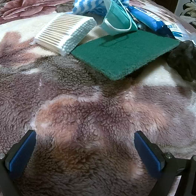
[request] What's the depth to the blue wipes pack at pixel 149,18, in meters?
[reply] 0.150m.
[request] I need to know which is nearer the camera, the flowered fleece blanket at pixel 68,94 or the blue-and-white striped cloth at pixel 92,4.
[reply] The flowered fleece blanket.
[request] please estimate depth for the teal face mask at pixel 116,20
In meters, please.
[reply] 0.117m.
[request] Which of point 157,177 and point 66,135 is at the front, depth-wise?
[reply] Point 157,177.
